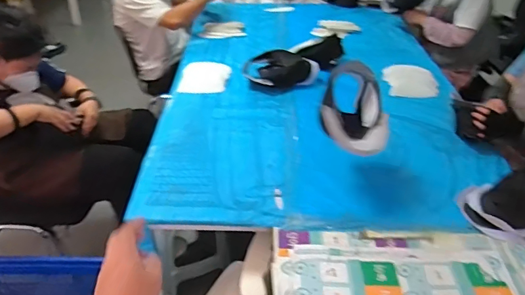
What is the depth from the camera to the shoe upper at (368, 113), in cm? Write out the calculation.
Opposite edges: (356, 60), (356, 154)
True size across the line of sight ~ 28.1 cm
Size in the image = 154 - 60 = 94 px
Focal length ~ 440 px
Depth = focal length * true size / size in the image = 440 * 28.1 / 94 = 131.5 cm
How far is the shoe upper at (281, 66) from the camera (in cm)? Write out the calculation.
Opposite edges: (246, 62), (317, 76)
True size across the line of sight ~ 30.7 cm
Size in the image = sqrt((317 - 246)**2 + (76 - 62)**2) = 72 px
Depth = focal length * true size / size in the image = 440 * 30.7 / 72 = 187.6 cm
